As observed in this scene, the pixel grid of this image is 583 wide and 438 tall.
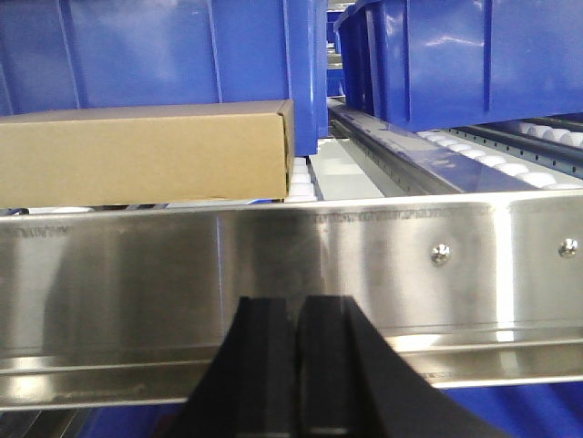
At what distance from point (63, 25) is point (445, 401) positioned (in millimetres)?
443

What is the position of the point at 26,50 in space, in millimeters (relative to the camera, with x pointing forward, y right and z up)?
(413, -239, 138)

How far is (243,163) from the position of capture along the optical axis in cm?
25.3

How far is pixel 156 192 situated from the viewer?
260mm

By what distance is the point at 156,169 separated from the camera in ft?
0.85

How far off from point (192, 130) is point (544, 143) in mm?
444

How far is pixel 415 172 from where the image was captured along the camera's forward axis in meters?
0.30

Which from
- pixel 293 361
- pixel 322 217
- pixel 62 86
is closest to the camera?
pixel 293 361

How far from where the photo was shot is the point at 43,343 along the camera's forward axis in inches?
8.26

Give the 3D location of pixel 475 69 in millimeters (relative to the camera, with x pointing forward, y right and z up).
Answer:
(563, 227, 165)

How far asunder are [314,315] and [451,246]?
0.397 feet

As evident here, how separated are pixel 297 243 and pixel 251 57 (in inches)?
10.31

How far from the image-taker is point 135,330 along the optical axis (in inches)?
8.14

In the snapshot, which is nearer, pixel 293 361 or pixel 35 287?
pixel 293 361

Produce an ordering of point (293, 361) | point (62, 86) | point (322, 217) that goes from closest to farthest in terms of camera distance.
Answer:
point (293, 361) → point (322, 217) → point (62, 86)

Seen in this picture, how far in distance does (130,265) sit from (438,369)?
0.486ft

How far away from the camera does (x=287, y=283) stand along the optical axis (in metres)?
0.20

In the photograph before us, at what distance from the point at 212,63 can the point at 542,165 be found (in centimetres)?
38.6

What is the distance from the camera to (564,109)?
0.58 m

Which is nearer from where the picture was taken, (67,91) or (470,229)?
(470,229)

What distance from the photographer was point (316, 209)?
0.640 ft

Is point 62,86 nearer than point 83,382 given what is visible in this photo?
No

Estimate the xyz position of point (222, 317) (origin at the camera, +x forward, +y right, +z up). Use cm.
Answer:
(20.7, -3.1, -5.2)
